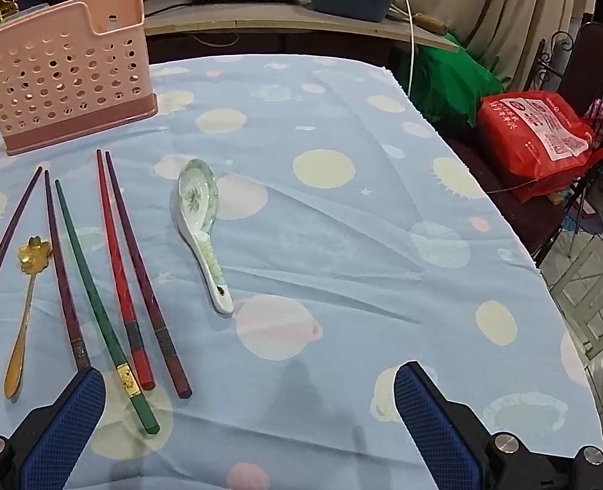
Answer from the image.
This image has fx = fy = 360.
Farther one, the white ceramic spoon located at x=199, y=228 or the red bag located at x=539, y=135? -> The red bag.
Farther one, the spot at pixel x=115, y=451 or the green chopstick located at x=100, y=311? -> The green chopstick located at x=100, y=311.
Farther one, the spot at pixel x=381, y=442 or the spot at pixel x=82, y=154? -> The spot at pixel x=82, y=154.
